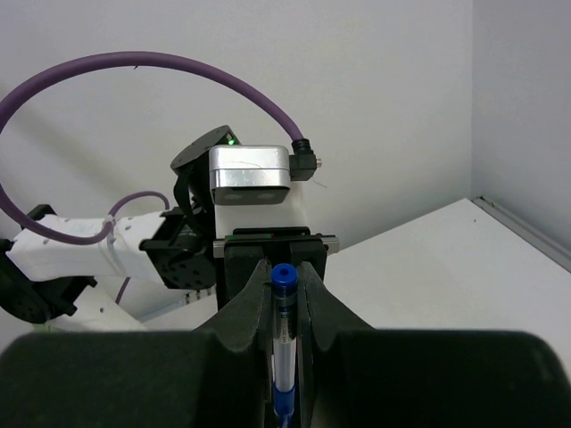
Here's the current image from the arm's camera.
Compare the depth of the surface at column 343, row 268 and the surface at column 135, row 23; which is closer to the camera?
The surface at column 135, row 23.
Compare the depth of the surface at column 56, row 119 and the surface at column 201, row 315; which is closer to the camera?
The surface at column 56, row 119.
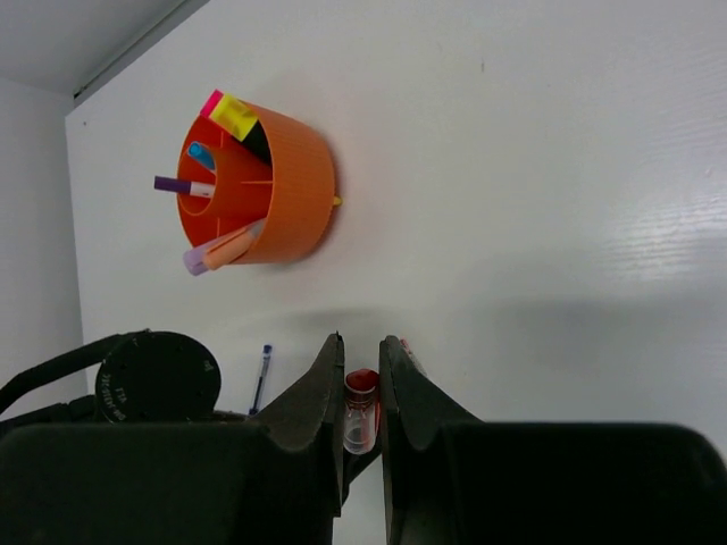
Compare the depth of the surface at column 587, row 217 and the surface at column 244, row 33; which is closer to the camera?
The surface at column 587, row 217.
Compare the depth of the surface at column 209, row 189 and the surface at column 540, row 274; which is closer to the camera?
The surface at column 540, row 274.
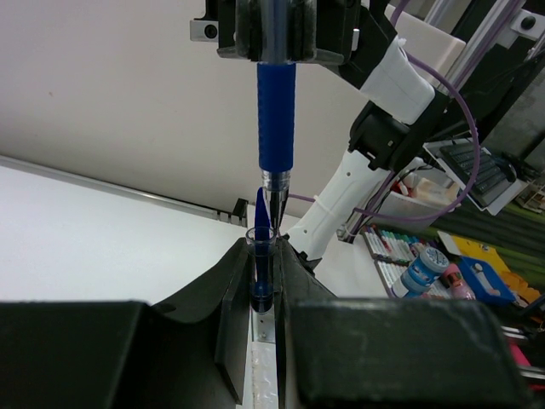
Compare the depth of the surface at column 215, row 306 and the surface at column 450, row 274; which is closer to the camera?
The surface at column 215, row 306.
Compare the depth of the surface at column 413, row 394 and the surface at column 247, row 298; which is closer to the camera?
The surface at column 413, row 394.
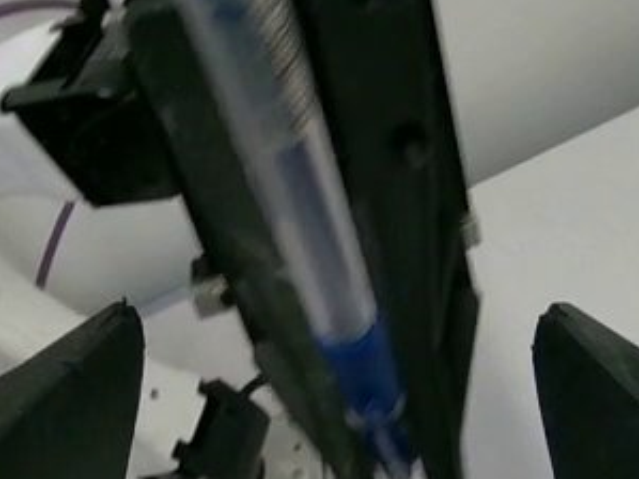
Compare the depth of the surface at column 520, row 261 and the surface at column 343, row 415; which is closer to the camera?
The surface at column 343, row 415.
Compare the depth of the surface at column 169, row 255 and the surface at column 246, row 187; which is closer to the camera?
The surface at column 246, row 187.
